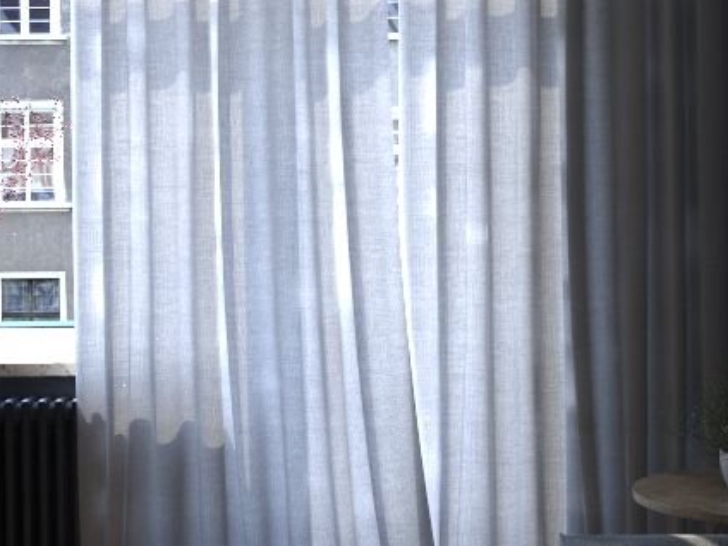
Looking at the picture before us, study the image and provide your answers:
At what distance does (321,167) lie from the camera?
13.3 feet

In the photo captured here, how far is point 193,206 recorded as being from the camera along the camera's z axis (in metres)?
4.10

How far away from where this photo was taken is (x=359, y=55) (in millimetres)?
4056

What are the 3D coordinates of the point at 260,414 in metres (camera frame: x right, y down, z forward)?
(-0.28, 0.38, 4.12)

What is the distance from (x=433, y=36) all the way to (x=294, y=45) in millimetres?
378

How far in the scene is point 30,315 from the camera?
452 centimetres

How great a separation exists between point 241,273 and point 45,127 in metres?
0.86

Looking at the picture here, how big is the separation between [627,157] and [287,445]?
1.20 metres

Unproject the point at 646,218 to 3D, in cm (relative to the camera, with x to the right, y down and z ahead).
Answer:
(76, -15, 410)

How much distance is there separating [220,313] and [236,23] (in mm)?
785

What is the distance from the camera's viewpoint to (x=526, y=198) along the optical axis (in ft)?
13.6

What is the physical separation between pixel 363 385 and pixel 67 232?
1.06 m

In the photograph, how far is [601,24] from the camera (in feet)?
13.5

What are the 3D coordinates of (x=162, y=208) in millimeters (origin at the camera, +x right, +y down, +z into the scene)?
(-543, -174, 4085)

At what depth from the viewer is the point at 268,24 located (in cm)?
407

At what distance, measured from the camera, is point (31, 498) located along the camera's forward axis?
13.8 feet

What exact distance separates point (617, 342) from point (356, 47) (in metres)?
1.07

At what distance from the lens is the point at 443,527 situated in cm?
414
